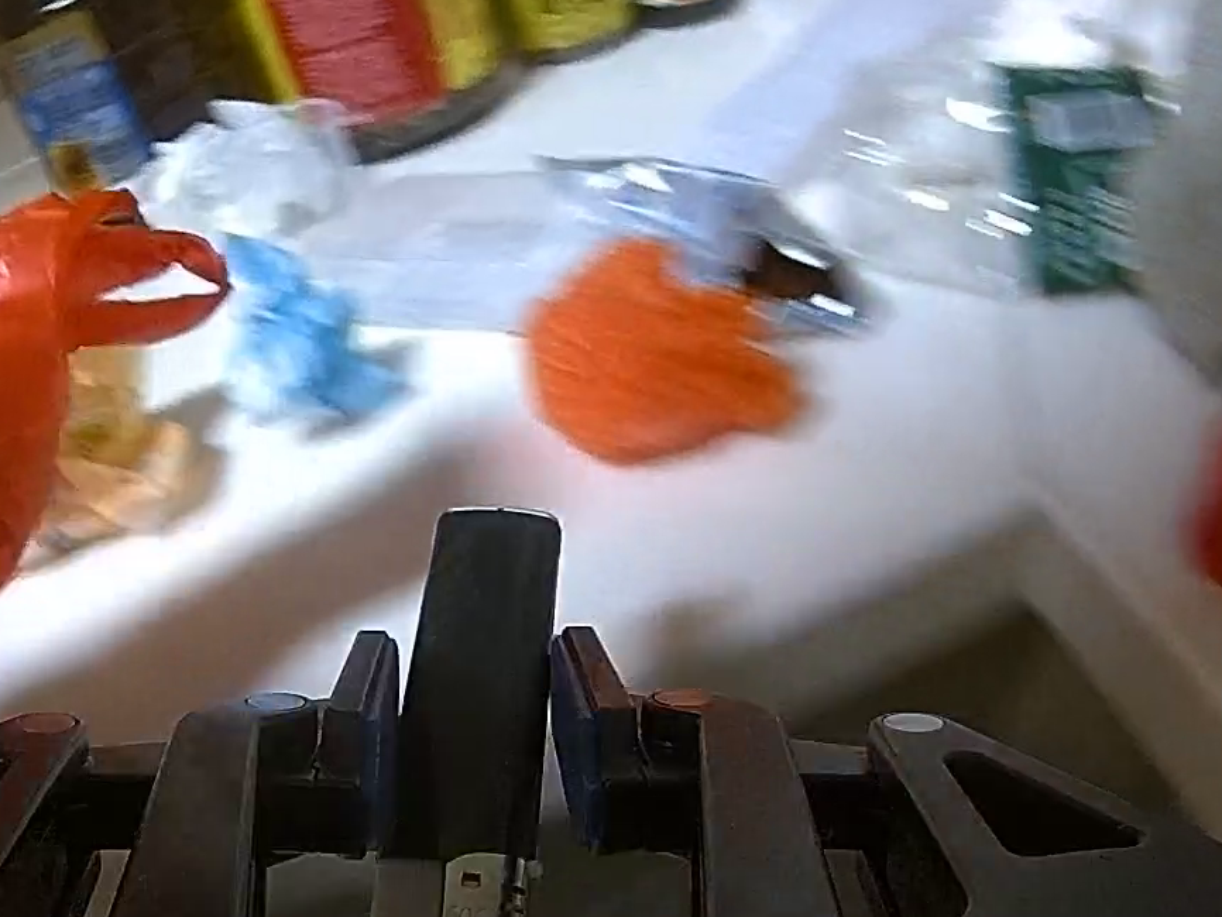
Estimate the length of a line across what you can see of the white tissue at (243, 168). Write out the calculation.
Real size ≈ 9.2 cm
Opposite edges: (157, 159), (356, 181)
Size in pixels = sqrt((356 - 157)^2 + (181 - 159)^2) = 200 px
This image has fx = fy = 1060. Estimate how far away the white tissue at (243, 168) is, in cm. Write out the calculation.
Distance from the camera = focal length * real size / size in pixels = 1060 * 9.2 / 200 = 48.8 cm
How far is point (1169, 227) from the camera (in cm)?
25.3
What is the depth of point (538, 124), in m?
0.50
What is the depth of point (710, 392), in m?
0.27
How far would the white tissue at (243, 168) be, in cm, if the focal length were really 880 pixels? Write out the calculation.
Distance from the camera = focal length * real size / size in pixels = 880 * 9.2 / 200 = 40.5 cm
